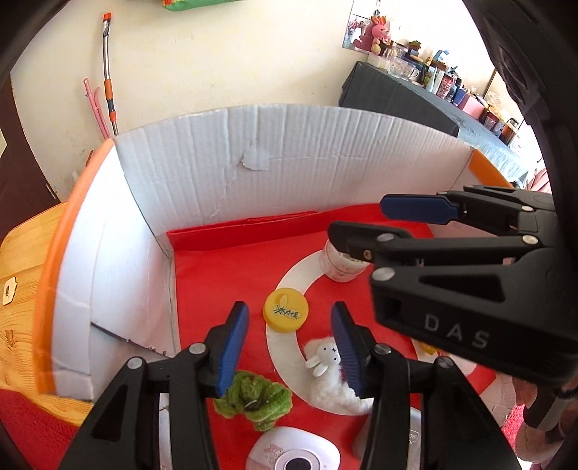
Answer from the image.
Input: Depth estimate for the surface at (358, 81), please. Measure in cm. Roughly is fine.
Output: 79 centimetres
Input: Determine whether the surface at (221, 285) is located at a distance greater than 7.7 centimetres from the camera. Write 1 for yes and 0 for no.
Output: 1
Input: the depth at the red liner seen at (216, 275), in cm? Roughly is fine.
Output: 16 centimetres
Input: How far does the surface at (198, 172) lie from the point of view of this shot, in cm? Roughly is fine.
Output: 11 centimetres
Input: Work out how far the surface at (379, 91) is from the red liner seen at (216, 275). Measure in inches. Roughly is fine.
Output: 39 inches
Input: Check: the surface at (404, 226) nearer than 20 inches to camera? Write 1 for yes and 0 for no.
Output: 1
